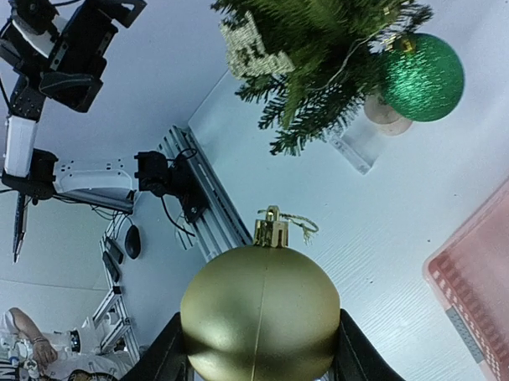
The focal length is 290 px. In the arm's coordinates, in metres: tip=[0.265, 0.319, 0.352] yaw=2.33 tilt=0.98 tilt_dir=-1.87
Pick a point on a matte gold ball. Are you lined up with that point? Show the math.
Matte gold ball: pixel (260, 309)
Going straight down, the gripper lands at: (408, 281)
Gap right in the image: about 0.017 m, after correcting for the viewing angle (in raw pixels, the point is left of the landing spot)
Gap up in the image: about 0.010 m, after correcting for the viewing angle (in raw pixels, the point is below the landing spot)
Image right, in the arm's axes = (cos(yaw), sin(yaw)) = (cos(2.33), sin(2.33)) = (-0.688, 0.725)
Image up, in the arm's axes = (-sin(yaw), cos(yaw)) = (-0.725, -0.688)
Move = gap right * image right + gap up * image up = 0.017 * (-0.688, 0.725) + 0.010 * (-0.725, -0.688) = (-0.019, 0.005) m
New position = tip + move = (0.265, 0.319) + (-0.019, 0.005) = (0.246, 0.324) m
Length of the move = sqrt((-0.019)^2 + 0.005^2) = 0.01965 m
Lined up (within 0.02 m)? 0.01965 < 0.02, so yes
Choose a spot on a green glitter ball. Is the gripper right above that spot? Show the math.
Green glitter ball: pixel (423, 79)
Going straight down, the gripper lands at: (408, 281)
Gap right in the image: about 0.075 m
Gap up in the image: about 0.148 m
Image right, in the arm's axes = (cos(yaw), sin(yaw)) = (cos(2.33), sin(2.33)) = (-0.688, 0.725)
Image up, in the arm's axes = (-sin(yaw), cos(yaw)) = (-0.725, -0.688)
Move = gap right * image right + gap up * image up = 0.075 * (-0.688, 0.725) + 0.148 * (-0.725, -0.688) = (-0.159, -0.047) m
New position = tip + move = (0.265, 0.319) + (-0.159, -0.047) = (0.106, 0.272) m
Length of the move = sqrt((-0.159)^2 + (-0.047)^2) = 0.166 m
Lined up (within 0.02 m)? 0.166 >= 0.02, so no
